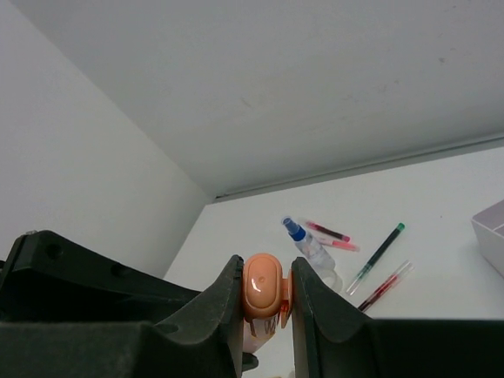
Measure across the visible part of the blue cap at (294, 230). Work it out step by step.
True size ≈ 4.2 cm
Endpoints: (283, 219), (302, 238)
Size in pixels = √((302 − 283)² + (238 − 219)²) = 27 px
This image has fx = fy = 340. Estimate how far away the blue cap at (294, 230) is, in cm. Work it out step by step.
Distance = focal length × true size ÷ size in pixels = 340 × 4.2 ÷ 27 = 52.9 cm
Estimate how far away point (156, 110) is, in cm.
89.1
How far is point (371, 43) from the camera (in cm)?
55.5
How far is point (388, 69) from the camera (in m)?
0.577
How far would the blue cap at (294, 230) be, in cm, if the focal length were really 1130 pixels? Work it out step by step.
Distance = focal length × true size ÷ size in pixels = 1130 × 4.2 ÷ 27 = 175.8 cm
